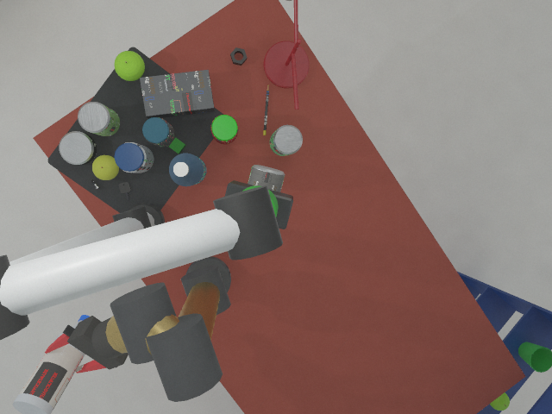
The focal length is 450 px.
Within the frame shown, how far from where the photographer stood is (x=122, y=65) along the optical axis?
1100mm

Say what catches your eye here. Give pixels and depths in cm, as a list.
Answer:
- jar (158,132): 106.7 cm
- bottle (49,379): 84.6 cm
- can (285,141): 111.4 cm
- box (177,94): 112.3 cm

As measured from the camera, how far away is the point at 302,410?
1.286 m

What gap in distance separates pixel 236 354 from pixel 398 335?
0.472 m

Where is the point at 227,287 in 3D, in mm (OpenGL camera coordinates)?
(-131, -217, -1201)

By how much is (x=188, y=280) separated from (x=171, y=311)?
0.989 ft

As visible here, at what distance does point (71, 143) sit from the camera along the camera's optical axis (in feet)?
3.709

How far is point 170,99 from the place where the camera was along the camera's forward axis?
1122mm

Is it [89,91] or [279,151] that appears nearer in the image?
[279,151]

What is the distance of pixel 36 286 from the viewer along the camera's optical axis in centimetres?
50.1

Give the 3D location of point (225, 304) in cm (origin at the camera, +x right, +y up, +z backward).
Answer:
(-12.0, -23.4, -106.6)

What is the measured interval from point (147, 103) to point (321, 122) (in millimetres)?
460

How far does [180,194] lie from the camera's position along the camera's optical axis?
1.204m

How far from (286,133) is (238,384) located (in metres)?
0.712

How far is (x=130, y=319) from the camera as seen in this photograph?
70.2cm

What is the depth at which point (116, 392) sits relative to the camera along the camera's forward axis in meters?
1.979

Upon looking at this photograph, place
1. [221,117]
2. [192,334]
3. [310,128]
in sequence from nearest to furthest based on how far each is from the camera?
[192,334] < [221,117] < [310,128]

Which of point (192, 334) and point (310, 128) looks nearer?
point (192, 334)
